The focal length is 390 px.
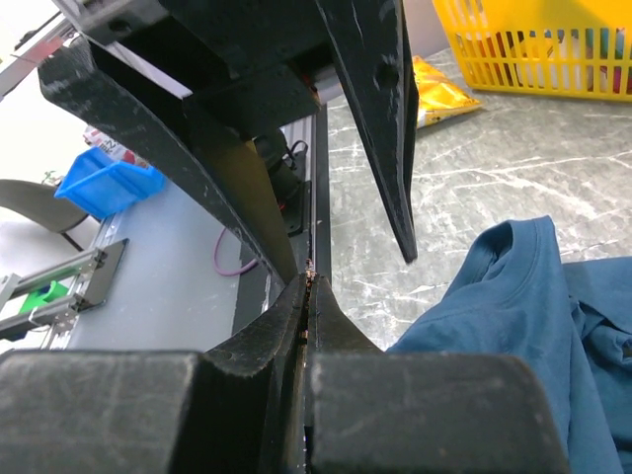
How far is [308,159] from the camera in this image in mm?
718

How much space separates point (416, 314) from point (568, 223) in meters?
0.19

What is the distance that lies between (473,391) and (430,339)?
28.5 centimetres

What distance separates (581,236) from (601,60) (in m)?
0.21

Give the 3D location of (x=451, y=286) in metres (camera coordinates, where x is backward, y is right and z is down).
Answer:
(-0.387, 0.128, 0.052)

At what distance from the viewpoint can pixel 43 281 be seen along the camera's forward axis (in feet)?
2.86

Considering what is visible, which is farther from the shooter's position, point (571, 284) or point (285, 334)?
point (571, 284)

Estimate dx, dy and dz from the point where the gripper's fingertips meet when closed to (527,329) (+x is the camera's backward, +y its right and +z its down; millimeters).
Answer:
(-141, 159, 53)

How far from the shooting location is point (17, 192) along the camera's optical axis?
73.30 inches

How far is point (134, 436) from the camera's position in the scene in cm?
3.0

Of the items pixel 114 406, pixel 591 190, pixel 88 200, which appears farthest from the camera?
pixel 88 200

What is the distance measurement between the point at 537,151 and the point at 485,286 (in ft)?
0.92

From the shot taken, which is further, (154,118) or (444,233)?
(444,233)

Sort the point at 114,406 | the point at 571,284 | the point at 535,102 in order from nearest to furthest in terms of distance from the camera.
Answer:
the point at 114,406 < the point at 571,284 < the point at 535,102

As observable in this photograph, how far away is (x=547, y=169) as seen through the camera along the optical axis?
0.47 meters

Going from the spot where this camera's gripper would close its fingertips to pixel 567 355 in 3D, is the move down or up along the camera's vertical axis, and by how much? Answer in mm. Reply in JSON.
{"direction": "down", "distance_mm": 64}

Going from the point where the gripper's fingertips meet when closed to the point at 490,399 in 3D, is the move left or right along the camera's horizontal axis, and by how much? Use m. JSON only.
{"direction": "right", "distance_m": 0.019}

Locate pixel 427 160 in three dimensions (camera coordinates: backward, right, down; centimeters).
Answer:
(-57.6, 15.4, -11.1)

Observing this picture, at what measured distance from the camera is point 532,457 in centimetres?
2.8

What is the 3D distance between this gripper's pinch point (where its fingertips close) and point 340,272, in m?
0.38

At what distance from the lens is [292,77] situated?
148mm

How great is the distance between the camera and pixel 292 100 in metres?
0.16

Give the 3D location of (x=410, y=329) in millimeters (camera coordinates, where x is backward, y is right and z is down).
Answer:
(-321, 72, 78)

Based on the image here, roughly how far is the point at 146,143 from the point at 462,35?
542mm

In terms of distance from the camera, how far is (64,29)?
0.86m

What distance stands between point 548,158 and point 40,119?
2.58 metres
